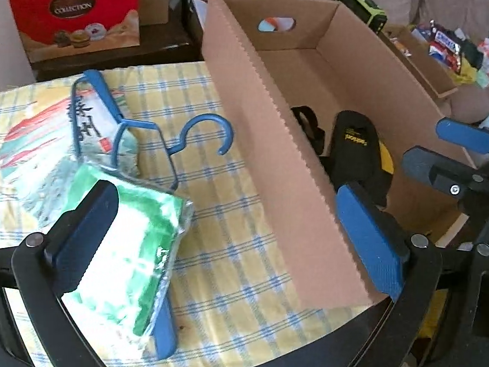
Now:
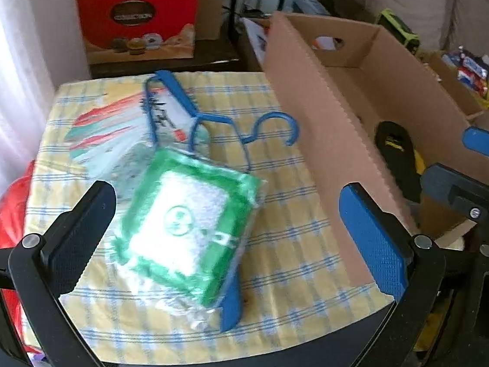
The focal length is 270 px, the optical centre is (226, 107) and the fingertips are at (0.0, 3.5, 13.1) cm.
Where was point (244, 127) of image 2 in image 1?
[177, 129]
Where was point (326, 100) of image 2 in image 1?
[262, 96]
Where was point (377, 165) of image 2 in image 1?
[313, 174]
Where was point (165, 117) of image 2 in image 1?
[91, 125]
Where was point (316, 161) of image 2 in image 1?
[258, 166]
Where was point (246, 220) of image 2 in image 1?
[171, 244]
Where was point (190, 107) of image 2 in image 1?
[116, 111]
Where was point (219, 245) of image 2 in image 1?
[143, 274]
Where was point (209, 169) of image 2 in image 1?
[129, 189]
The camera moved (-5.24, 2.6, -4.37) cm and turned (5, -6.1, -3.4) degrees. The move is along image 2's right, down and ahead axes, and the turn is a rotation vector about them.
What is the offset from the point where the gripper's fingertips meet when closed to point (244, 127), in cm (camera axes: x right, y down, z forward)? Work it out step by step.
Match in image 1: (177, 129)
Lens distortion: small
Corrected for the turn = (177, 129) rotated by (-5, 6.1, 3.4) degrees = (204, 150)
Parallax in x = 204 - 244 = -40 px
Pixels from centre = 204 - 226 = -22 px
Depth = (focal length × move right - pixels from centre × move ahead) / parallax = (270 × (-5.24) - (-22) × (-4.37)) / (-40) = (-1414.8 - 96.14) / (-40) = -1510.94 / (-40) = 37.8 cm
Right of the camera = (x - centre x) × depth / focal length = (244 - 226) × 37.8 / 270 = 2.5 cm
Down from the camera = (y - centre y) × depth / focal length = (127 - 107) × 37.8 / 270 = 2.8 cm
From the fingertips = (right, down, depth) - fingertips = (2.5, 2.8, 37.8) - (0.0, 3.5, 13.1) = (2.5, -0.7, 24.7) cm
Would the fingertips close on that exact spot? no
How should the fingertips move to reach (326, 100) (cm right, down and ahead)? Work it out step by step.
Match in image 1: (262, 96)
Lens distortion: too large to triangulate
Estimated depth ≈ 28.8 cm
Right of the camera ≈ 11.2 cm
Down from the camera ≈ -0.8 cm
From the fingertips = (right, down, depth) - fingertips = (11.2, -0.8, 28.8) - (0.0, 3.5, 13.1) = (11.2, -4.3, 15.7) cm
Would the fingertips close on that exact spot? no
